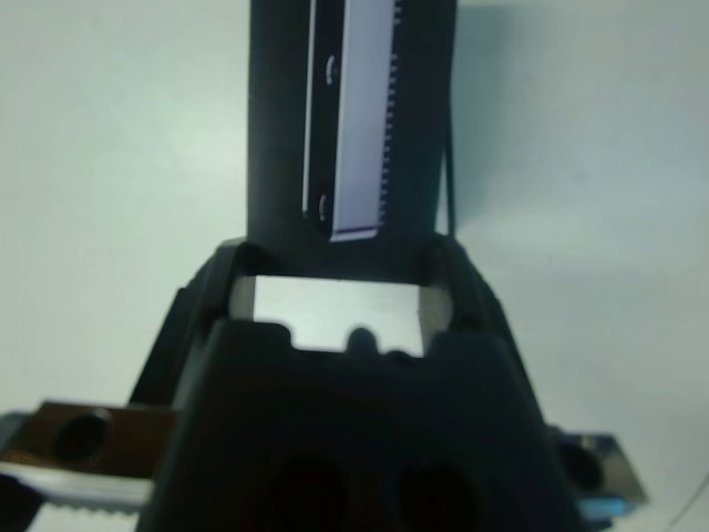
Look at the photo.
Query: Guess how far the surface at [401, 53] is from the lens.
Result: The depth is 0.092 m.
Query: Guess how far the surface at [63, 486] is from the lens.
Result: The depth is 0.047 m.
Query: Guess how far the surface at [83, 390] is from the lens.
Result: The depth is 0.249 m.
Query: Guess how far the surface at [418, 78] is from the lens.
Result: The depth is 0.093 m.
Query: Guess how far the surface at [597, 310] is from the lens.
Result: The depth is 0.157 m.
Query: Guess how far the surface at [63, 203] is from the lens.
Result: The depth is 0.210 m.
